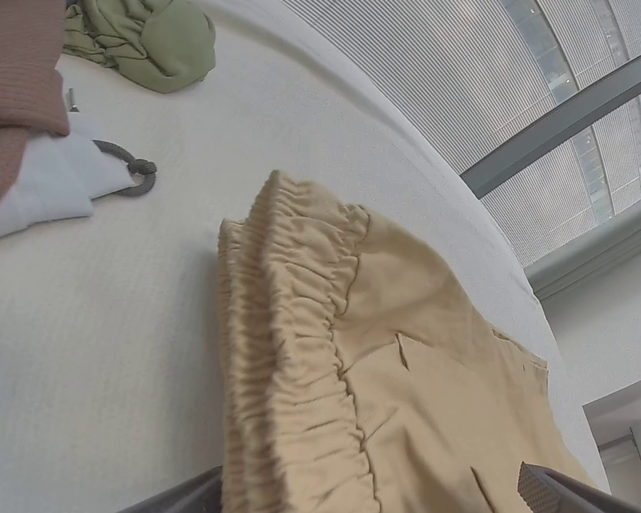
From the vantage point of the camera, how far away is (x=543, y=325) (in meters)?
0.767

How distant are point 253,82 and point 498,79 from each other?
126.9 cm

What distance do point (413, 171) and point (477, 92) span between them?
98.9cm

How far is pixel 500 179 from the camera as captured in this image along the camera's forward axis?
4.046 ft

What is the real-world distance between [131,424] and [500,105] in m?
1.535

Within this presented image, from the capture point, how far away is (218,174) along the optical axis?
0.157 m

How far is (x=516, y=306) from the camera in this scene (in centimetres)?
53.0

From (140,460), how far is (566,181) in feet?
5.907

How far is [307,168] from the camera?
0.733ft

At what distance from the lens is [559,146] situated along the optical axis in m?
1.104

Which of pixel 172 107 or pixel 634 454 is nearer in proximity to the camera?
pixel 172 107

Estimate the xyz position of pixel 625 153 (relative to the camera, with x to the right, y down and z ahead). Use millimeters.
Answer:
(1536, -664, 1038)

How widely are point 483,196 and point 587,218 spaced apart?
2.527 ft

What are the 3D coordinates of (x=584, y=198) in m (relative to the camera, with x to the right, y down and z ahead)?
(1.427, -0.413, 1.253)

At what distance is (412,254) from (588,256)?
77.81 inches

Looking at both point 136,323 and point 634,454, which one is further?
point 634,454

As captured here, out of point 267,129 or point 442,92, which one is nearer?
point 267,129

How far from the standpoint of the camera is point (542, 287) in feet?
5.012

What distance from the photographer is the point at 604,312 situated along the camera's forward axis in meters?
1.307

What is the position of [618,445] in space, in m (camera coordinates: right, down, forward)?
(2.165, 1.282, 1.142)

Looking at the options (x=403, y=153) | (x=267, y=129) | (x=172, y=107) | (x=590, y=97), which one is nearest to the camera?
(x=172, y=107)

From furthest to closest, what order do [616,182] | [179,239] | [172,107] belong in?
[616,182], [172,107], [179,239]

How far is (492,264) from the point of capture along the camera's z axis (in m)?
0.566
